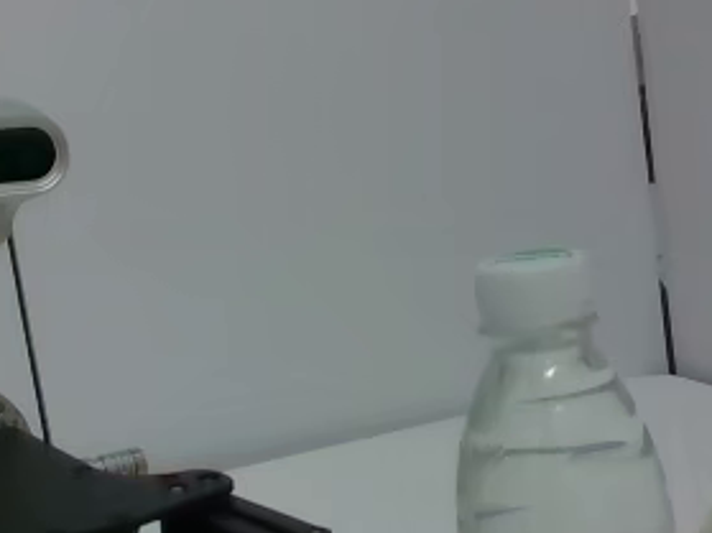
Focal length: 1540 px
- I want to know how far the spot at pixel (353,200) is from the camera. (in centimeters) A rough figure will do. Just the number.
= 94
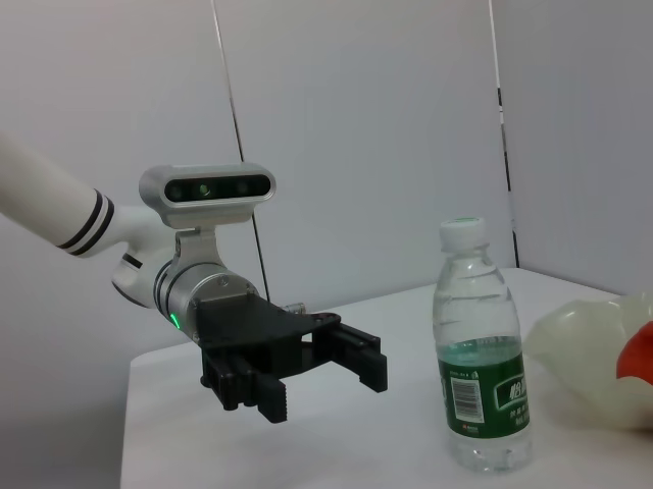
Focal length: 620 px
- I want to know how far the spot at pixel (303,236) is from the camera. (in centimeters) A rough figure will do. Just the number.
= 91
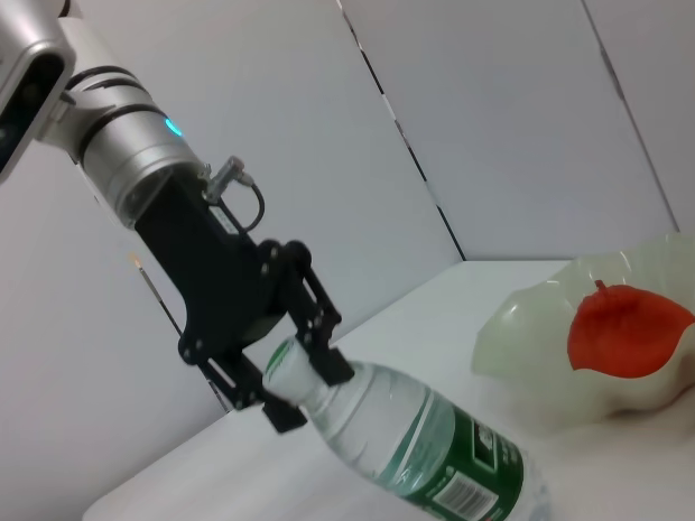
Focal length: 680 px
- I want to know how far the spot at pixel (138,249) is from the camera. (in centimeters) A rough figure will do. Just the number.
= 85
